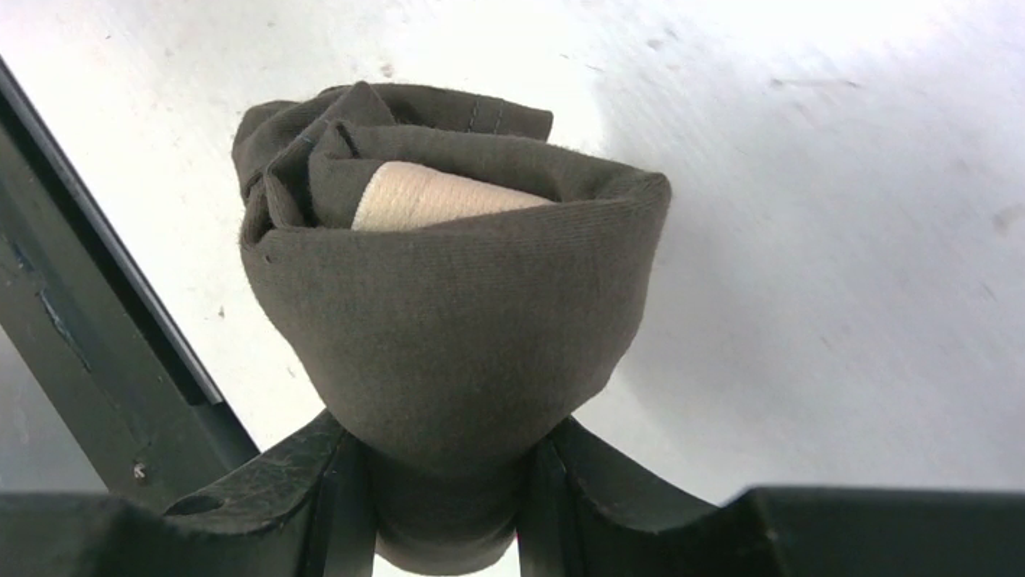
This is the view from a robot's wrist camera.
Give your best guess for how wide the cloth at (457, 321) is. (in inches) A rough figure will do. Number only. 2
What's the range from the camera to the cloth at (457, 321), in inches? A rough figure will do. Number only. 3
